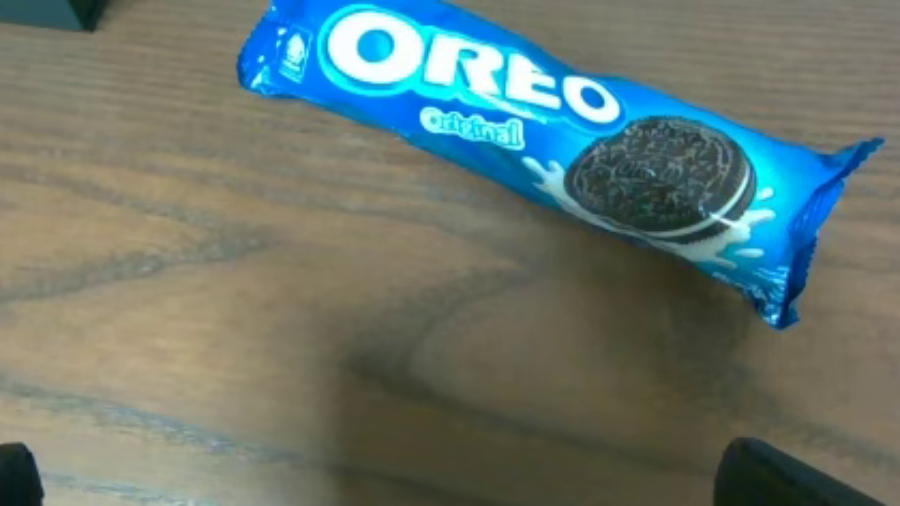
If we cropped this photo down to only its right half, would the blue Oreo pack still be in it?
yes
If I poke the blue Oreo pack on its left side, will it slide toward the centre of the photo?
no
